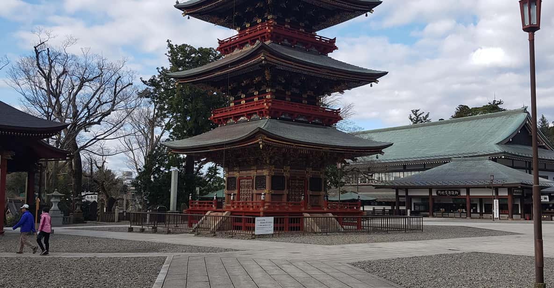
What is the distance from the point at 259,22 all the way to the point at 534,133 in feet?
86.4

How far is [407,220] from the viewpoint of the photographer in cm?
2942

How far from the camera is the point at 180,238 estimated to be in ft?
75.4

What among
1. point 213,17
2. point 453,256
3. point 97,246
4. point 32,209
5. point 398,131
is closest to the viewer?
point 453,256

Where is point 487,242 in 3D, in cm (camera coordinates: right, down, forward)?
(962, 449, 2194)

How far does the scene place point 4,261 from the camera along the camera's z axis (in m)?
13.8

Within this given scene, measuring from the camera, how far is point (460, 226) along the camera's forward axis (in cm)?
3322

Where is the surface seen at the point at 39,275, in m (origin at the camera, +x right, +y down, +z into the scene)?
(-5.59, 3.10, 11.33)

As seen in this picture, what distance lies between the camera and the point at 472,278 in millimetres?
11328

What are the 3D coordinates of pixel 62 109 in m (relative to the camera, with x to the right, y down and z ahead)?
(-18.67, -3.04, 41.94)

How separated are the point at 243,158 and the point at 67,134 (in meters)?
19.4

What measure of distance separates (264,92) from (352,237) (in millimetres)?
11396

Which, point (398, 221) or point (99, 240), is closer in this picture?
point (99, 240)

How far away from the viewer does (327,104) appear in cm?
4638

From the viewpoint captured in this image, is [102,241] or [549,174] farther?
[549,174]

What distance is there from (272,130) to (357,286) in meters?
17.3

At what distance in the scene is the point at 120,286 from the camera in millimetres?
9891

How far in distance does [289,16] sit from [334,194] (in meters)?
30.2

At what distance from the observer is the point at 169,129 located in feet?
143

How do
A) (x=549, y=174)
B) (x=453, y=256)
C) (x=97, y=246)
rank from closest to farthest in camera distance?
(x=453, y=256) → (x=97, y=246) → (x=549, y=174)

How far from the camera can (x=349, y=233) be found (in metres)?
26.2

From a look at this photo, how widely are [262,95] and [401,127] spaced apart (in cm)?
4376

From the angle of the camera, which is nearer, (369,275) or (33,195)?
(369,275)
